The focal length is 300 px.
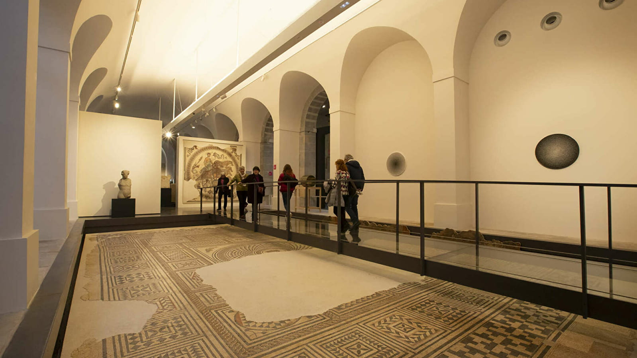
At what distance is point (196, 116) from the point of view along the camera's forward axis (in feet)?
53.4

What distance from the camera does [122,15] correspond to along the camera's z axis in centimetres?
682

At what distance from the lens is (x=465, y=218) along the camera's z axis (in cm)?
655

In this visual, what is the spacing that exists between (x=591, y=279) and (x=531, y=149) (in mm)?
4288

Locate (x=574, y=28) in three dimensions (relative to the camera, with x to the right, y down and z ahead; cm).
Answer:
(459, -271, 546)

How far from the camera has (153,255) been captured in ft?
16.1

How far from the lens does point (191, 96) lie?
49.4 ft

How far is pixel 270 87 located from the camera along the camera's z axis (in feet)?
38.4

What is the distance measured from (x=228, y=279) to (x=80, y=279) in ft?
6.04

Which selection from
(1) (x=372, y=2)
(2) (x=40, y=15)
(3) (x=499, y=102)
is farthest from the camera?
(1) (x=372, y=2)

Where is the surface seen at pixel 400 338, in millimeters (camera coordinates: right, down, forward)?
(612, 1190, 2271)

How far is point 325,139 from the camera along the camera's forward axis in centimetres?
1357

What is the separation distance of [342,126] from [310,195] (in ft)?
9.78

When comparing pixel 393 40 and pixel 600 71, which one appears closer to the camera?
pixel 600 71

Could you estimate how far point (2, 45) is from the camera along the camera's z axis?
6.14 feet

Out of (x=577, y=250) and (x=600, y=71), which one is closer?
(x=577, y=250)

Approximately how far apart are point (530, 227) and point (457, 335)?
14.5 feet

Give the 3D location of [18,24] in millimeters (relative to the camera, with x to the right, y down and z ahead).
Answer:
(-1878, -968, 1905)

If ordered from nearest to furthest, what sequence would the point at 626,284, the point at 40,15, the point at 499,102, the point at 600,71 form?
the point at 626,284, the point at 40,15, the point at 600,71, the point at 499,102

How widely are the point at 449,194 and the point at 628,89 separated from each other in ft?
10.7

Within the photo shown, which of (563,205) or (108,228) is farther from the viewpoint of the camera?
(108,228)

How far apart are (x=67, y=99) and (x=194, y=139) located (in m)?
8.73

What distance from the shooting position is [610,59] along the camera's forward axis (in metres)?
5.12
